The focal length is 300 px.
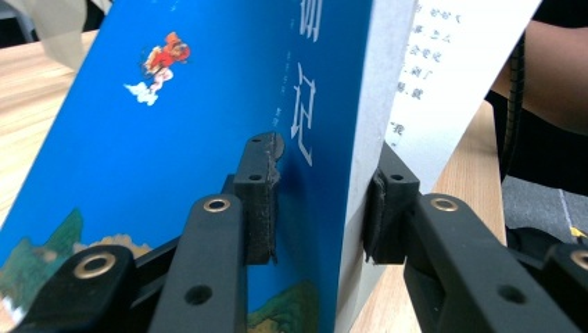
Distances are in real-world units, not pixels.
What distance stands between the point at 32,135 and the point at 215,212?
287mm

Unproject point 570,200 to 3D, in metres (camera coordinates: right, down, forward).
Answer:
(1.157, 0.141, 1.250)

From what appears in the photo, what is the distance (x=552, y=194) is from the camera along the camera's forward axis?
125.6 cm

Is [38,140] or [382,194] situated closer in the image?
[382,194]

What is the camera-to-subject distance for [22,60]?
365mm

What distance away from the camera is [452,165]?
1.034 feet

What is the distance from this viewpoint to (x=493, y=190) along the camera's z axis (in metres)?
0.293

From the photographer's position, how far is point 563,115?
0.970 feet

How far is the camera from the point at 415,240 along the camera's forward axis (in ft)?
0.240

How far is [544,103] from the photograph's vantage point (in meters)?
0.294

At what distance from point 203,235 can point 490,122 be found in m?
0.453

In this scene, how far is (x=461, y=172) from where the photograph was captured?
0.309 metres

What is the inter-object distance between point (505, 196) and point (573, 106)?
3.561 feet

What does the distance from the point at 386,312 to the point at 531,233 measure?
30.8cm

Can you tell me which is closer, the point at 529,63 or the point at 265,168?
the point at 265,168

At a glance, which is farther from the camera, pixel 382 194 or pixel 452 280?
pixel 382 194

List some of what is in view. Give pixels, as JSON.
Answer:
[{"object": "book", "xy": [208, 104]}]

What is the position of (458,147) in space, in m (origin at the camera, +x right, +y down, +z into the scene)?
(0.190, -0.022, 0.347)
